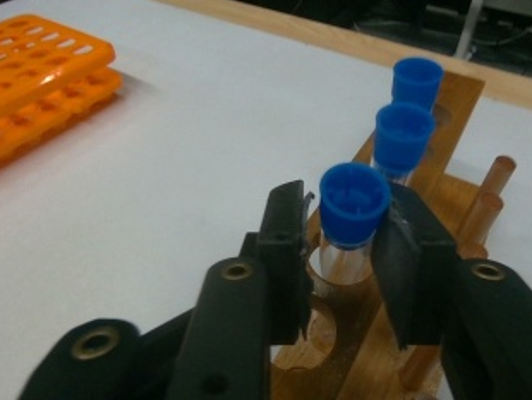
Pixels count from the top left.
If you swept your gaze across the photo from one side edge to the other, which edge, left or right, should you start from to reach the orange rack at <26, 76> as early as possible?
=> Left
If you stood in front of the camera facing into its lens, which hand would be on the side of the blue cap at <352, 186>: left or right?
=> Left
